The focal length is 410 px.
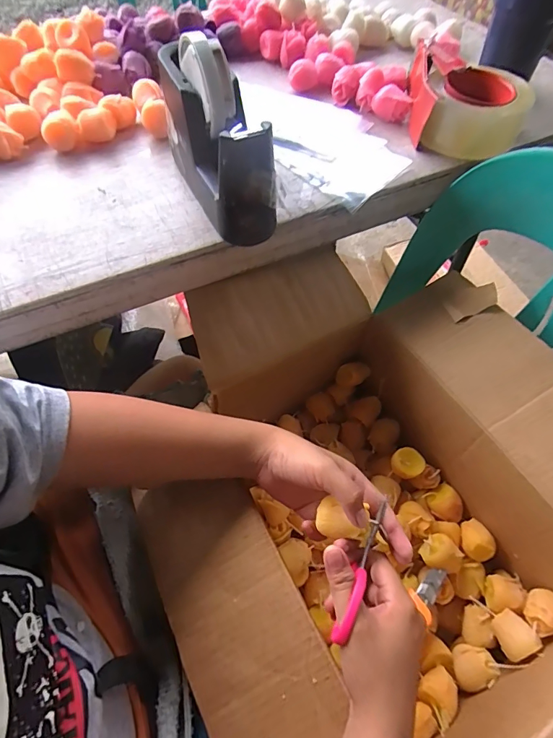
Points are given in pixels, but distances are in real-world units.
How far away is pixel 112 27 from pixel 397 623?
80.6cm

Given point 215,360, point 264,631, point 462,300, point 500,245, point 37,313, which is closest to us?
point 264,631

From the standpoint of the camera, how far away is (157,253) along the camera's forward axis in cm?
39.4

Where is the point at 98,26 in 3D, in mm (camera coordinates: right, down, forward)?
(-242, -465, 556)

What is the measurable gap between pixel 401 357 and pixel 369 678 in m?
0.33

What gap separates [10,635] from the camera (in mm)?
235

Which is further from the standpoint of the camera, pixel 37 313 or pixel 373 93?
pixel 373 93

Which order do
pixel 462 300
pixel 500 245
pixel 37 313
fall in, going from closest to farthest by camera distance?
pixel 37 313 < pixel 462 300 < pixel 500 245

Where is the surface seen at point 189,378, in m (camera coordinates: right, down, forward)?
(-0.111, 0.012, 0.525)

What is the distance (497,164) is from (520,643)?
1.628ft

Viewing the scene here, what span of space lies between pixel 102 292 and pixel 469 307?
40.8 cm

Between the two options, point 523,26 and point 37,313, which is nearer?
point 37,313

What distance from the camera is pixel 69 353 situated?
0.62 metres

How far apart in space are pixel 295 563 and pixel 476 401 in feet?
0.90

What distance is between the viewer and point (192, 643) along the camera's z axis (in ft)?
1.15

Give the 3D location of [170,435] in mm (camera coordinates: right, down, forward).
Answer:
(-90, 56, 346)

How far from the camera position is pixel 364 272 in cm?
114.4

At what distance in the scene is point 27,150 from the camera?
46.6cm

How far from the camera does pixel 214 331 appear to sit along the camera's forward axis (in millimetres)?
441

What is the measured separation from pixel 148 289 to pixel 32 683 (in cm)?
30.9

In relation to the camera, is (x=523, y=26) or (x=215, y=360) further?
(x=523, y=26)

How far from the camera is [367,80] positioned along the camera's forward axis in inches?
20.37

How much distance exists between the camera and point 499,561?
487 millimetres
